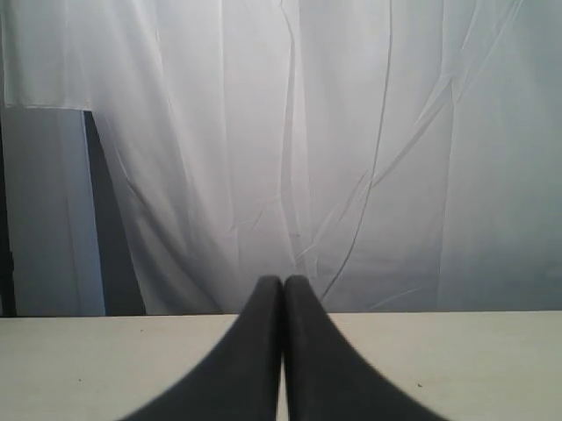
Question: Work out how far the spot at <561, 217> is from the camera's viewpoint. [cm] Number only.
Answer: 82.3

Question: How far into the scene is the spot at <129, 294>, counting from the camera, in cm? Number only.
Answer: 90.0

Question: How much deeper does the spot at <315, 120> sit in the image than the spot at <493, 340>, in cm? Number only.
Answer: 14.0

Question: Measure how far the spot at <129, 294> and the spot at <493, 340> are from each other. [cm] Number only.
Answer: 67.7

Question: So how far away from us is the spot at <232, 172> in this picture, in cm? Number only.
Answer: 78.7

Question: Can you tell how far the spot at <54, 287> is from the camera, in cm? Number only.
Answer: 85.7

